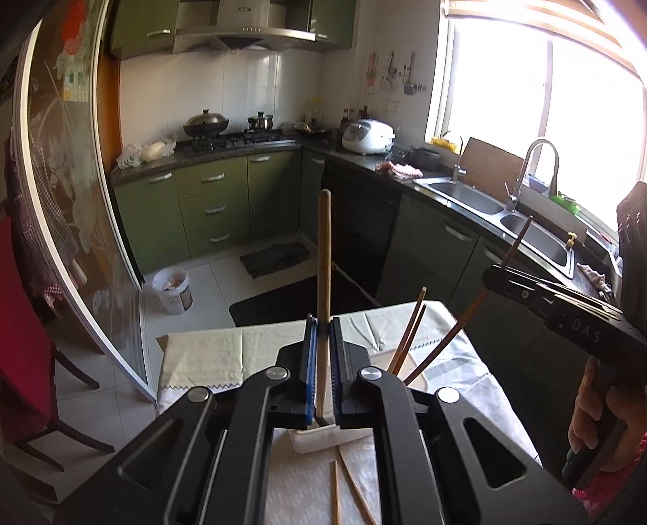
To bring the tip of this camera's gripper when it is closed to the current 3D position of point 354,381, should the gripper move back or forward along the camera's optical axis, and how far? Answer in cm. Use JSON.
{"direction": "back", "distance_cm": 5.0}

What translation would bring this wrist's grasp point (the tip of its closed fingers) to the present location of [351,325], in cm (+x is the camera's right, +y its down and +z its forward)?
(5.9, 8.3, 33.9)

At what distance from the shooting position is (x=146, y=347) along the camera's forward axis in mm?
1054

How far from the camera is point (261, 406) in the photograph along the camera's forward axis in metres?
0.06

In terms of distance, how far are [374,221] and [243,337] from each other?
37.84 inches

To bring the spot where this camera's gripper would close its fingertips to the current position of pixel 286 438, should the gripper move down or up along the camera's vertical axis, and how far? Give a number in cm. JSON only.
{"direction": "down", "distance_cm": 21.1}

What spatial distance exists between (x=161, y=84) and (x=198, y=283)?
1514mm

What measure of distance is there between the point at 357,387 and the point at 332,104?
7.334ft

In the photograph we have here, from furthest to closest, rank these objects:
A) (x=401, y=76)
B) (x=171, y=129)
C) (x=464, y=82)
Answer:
(x=171, y=129) > (x=401, y=76) > (x=464, y=82)

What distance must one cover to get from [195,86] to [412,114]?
1573 millimetres

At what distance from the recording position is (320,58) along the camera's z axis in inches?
65.29

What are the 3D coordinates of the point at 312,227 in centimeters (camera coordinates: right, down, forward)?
(-6.3, -27.3, 179.5)

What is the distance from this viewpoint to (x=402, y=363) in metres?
0.24

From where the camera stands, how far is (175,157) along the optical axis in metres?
1.25

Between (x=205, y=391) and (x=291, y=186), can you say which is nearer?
(x=205, y=391)

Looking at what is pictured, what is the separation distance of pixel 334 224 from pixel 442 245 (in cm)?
76.0

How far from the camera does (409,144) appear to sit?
4.778 feet

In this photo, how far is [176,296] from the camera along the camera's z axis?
1.23m

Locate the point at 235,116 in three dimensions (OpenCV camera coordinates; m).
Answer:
(-0.683, -1.179, 1.641)

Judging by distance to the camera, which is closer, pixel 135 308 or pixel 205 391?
pixel 205 391

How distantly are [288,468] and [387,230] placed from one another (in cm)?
107.7

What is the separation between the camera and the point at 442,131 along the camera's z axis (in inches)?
51.84

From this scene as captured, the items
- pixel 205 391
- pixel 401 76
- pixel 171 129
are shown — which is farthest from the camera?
pixel 171 129

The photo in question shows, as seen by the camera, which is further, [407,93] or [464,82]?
[407,93]

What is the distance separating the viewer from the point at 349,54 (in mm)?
1454

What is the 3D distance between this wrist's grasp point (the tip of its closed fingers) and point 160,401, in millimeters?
355

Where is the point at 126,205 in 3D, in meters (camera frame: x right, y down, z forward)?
(-1.148, -0.348, 1.106)
